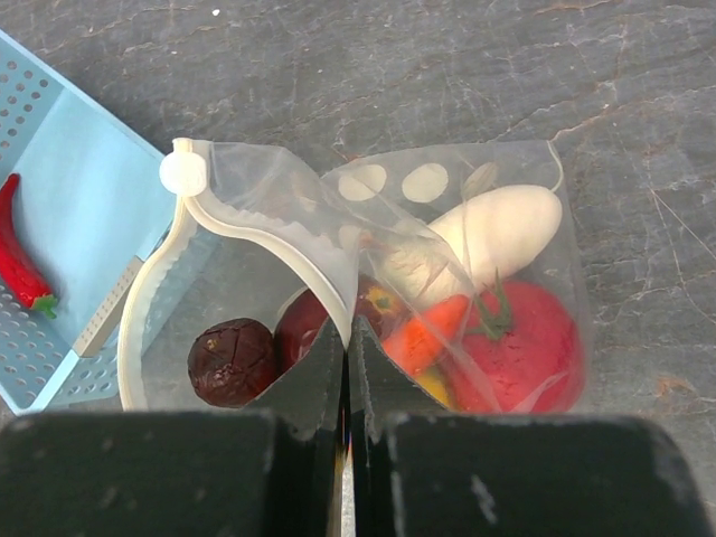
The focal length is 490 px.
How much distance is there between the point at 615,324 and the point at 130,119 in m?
0.450

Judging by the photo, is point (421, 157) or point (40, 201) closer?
point (421, 157)

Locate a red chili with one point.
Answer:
(15, 252)

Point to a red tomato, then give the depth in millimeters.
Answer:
(529, 341), 266 millimeters

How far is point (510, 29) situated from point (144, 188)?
333 mm

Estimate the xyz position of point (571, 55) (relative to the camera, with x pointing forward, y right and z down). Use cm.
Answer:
(33.8, 14.9, -14.9)

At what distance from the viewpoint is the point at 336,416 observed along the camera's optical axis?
0.250 ft

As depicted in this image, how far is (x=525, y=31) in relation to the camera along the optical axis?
351 mm

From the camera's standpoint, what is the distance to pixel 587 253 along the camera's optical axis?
0.312 metres

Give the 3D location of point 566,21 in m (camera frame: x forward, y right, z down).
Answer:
(0.342, 0.148, -0.175)

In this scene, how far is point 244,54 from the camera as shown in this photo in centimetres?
43.0

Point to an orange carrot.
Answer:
[425,333]

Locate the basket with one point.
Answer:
[93,179]

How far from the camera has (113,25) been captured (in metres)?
0.493

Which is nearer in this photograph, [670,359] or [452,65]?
[670,359]

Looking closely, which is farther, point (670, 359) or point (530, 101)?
point (530, 101)

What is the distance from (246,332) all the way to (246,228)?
4.60 inches

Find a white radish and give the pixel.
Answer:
(496, 229)

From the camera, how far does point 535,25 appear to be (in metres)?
0.349

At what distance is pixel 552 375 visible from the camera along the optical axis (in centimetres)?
26.9

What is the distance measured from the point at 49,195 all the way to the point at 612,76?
0.505 meters

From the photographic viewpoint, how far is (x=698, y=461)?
27.5 centimetres
